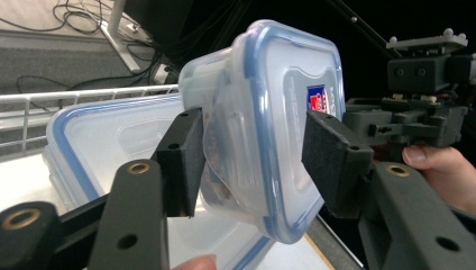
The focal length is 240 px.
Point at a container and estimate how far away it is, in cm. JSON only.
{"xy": [255, 83], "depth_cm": 9.9}
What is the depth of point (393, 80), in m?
0.24
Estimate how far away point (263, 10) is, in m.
1.32
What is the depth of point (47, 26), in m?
1.42
